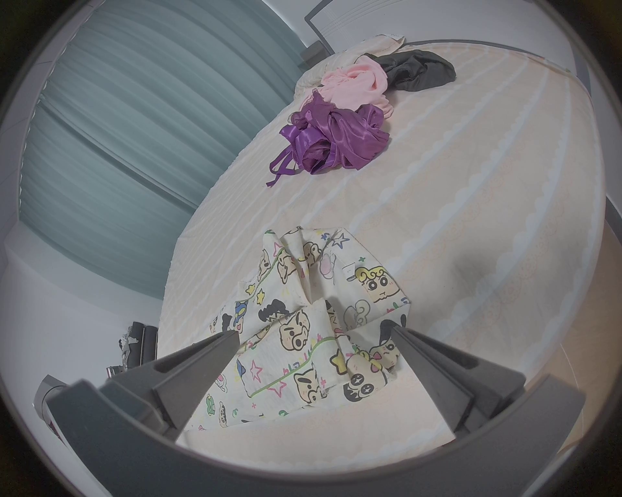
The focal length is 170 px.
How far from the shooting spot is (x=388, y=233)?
0.591 ft

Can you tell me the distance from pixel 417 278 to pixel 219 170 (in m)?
1.614

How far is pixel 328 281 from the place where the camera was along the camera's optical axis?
0.665ft

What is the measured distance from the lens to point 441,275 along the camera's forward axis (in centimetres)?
12.9

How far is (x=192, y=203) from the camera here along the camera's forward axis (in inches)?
53.01

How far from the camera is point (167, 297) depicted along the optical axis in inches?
28.99

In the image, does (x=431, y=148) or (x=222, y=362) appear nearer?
(x=222, y=362)

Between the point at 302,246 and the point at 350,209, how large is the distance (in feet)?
0.277

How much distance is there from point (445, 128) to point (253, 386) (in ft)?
1.482

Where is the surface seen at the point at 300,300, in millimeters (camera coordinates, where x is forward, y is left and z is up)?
(183, 11, -57)

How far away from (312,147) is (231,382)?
0.421m

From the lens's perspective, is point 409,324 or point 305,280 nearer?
point 409,324

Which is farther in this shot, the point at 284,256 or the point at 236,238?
the point at 236,238

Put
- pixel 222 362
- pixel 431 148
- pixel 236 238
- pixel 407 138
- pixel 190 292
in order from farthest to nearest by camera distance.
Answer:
1. pixel 190 292
2. pixel 236 238
3. pixel 407 138
4. pixel 431 148
5. pixel 222 362

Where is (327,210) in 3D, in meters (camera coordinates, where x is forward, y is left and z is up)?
(0.255, -0.025, 0.060)

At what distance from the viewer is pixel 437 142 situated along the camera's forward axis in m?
0.180

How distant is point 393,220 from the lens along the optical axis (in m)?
0.182

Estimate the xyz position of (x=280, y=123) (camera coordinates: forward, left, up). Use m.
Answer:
(0.731, 0.154, 0.646)

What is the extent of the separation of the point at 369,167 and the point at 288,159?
9.89 inches

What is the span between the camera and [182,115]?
867 millimetres

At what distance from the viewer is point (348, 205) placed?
0.768 ft

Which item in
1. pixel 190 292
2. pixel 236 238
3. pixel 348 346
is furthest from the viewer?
pixel 190 292

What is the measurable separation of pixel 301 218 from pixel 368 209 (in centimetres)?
11.9
